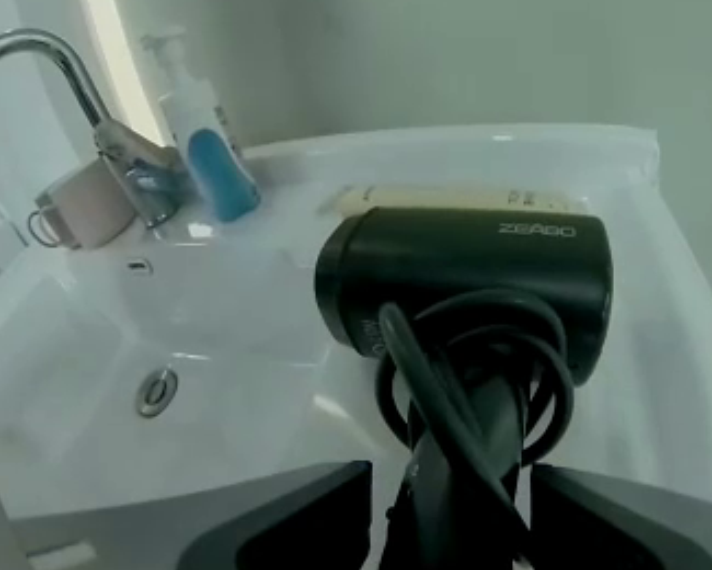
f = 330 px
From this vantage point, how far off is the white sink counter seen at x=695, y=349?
I'd say 108 mm.
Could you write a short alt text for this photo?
A black hair dryer between gripper jaws over a white bathroom sink.
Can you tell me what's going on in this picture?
A gripper's dark jaws are around the handle of a black hair dryer with its cord looped around it, above a white sink with a faucet, a pump bottle and a cup.
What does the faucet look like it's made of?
Shiny, chrome-like metal
